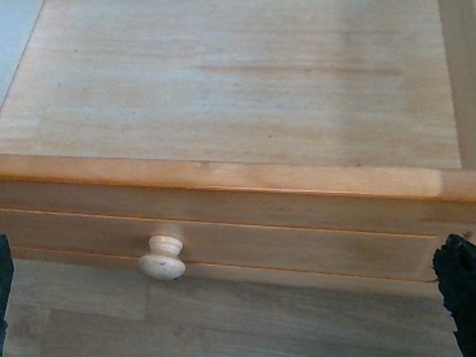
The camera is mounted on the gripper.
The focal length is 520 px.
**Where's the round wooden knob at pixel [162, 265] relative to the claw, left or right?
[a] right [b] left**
b

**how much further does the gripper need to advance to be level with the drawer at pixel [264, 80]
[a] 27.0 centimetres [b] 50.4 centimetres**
a

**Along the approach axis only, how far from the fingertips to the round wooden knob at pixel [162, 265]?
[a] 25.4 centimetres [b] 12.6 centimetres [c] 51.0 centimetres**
b

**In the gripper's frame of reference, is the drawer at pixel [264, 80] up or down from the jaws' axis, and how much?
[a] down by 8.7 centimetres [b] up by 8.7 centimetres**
a

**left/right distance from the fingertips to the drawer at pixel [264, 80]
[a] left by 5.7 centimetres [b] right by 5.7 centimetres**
b

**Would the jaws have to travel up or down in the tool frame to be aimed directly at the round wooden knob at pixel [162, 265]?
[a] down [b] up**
a

